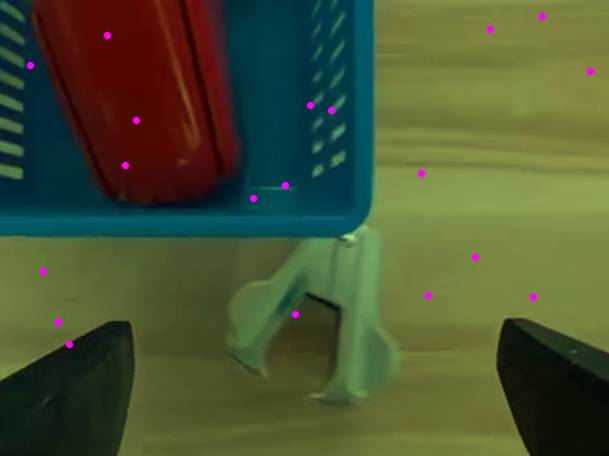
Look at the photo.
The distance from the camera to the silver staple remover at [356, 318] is 180 mm.
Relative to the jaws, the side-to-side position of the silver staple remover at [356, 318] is 15 mm to the right.
